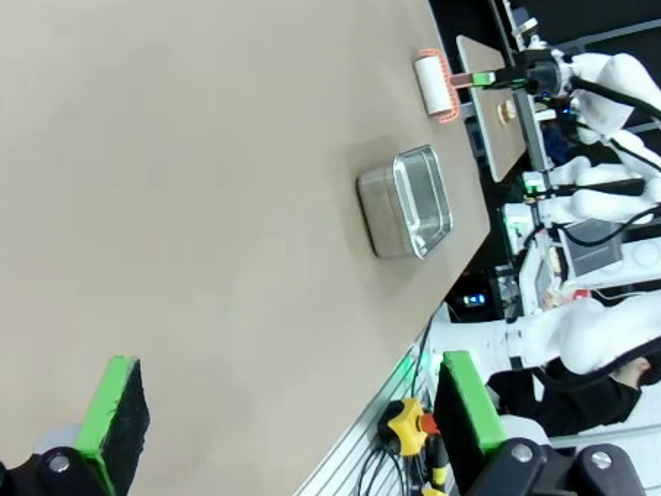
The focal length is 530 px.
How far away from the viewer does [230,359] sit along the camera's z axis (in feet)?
1.281

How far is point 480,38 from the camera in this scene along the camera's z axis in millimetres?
4367

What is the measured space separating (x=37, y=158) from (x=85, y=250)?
0.063m

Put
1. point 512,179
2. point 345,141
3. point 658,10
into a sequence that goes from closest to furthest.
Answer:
point 345,141
point 512,179
point 658,10

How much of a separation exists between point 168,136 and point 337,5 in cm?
42.3

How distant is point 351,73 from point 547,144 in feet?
13.870

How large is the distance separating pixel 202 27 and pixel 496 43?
14.771ft

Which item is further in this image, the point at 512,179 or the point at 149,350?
the point at 512,179

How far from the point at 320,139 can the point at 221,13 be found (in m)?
0.179

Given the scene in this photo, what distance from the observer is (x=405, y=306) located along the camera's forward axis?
69.8cm

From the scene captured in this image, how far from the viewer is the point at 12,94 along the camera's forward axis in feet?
0.849

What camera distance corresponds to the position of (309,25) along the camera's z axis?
0.598 meters

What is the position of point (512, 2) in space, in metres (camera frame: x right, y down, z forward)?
(1.657, -2.142, 4.182)

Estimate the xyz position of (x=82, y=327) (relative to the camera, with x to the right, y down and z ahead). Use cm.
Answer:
(-14.3, 4.8, 28.4)

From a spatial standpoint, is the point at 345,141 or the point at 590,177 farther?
the point at 590,177

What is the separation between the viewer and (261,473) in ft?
1.307

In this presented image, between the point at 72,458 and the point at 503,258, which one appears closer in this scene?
the point at 72,458

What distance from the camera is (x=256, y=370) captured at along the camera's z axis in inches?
16.33

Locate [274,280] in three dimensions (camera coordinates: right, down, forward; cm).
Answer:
(-4.8, 2.8, 45.5)

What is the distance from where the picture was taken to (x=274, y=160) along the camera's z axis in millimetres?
484

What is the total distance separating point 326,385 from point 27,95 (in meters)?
0.366

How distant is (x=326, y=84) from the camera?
606 millimetres

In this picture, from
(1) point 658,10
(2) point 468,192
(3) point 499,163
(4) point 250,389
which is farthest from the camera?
(1) point 658,10
